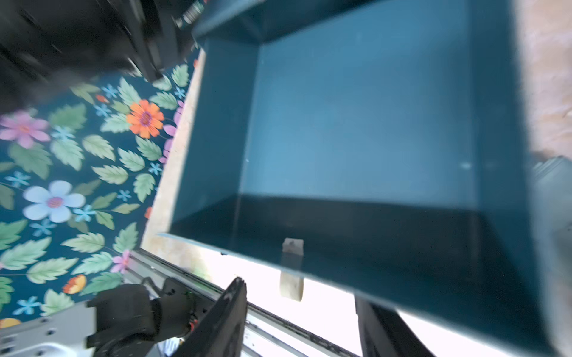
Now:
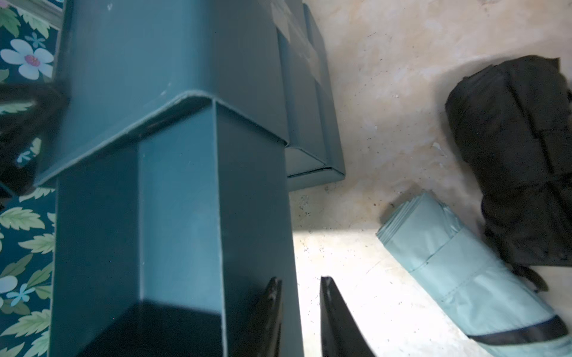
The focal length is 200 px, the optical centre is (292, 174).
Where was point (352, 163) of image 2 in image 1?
hidden
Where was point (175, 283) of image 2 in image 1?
[283, 182]
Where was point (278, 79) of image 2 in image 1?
out of view
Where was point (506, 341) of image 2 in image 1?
out of view
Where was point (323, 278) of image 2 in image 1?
moved
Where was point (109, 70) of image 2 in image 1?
out of view
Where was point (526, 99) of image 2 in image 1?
out of view
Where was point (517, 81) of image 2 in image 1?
out of view
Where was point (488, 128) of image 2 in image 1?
out of view
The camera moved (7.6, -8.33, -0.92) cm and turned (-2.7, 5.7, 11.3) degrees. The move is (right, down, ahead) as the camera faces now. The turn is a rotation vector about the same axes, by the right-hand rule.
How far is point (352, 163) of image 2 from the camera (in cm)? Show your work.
In image 1: hidden, so can't triangulate
Depth by eye ≈ 26.4 cm
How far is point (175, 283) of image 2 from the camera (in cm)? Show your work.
In image 1: (283, 182)
Lens distortion: small, but non-square pixels can throw off triangulation
Depth by eye ≈ 16.7 cm
